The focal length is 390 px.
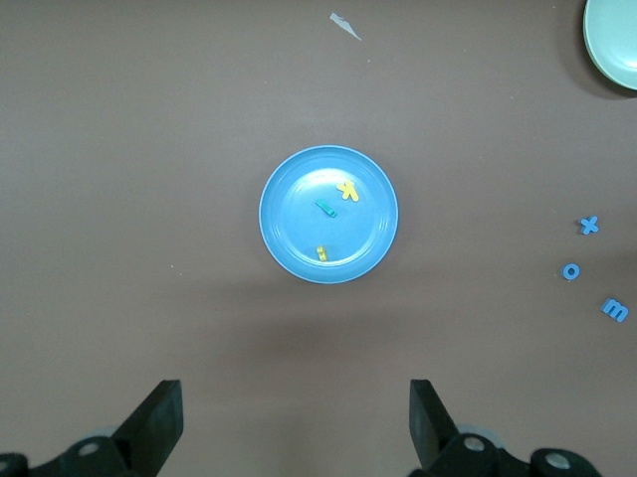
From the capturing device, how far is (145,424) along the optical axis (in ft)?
0.391

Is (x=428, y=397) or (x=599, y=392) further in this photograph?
(x=599, y=392)

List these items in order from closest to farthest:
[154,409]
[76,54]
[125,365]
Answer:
[154,409] < [76,54] < [125,365]

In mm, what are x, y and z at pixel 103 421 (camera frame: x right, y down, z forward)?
(-348, 285, 608)

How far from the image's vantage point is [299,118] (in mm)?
554

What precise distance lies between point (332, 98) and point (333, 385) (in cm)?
43.4

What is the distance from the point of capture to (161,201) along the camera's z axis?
22.27 inches

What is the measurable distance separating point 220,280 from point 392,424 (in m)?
0.357

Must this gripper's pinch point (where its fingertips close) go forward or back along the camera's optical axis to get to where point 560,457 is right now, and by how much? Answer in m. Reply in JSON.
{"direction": "back", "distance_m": 0.069}

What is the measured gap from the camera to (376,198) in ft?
1.832

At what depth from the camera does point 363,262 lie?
0.565 metres

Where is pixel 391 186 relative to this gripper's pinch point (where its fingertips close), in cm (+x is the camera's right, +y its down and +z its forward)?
(10.9, -14.2, 37.7)

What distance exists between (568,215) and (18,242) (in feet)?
2.712

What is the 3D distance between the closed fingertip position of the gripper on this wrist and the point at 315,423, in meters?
0.503

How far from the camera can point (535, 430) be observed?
0.621 m

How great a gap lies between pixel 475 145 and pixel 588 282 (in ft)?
0.916

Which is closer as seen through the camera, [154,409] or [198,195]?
[154,409]

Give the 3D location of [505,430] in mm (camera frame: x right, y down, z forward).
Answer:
(298, 305, 620)

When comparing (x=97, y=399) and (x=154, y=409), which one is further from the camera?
(x=97, y=399)

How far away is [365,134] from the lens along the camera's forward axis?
21.97 inches

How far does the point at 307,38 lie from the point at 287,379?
507 millimetres

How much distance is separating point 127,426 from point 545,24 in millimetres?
678

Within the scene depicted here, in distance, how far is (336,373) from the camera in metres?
0.603

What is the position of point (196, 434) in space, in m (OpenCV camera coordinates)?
(-0.200, 0.308, 0.613)

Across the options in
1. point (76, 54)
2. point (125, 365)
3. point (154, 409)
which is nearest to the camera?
point (154, 409)

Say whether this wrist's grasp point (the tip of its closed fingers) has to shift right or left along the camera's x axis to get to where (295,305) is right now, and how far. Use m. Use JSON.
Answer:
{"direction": "left", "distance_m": 0.030}

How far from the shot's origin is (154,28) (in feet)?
1.755
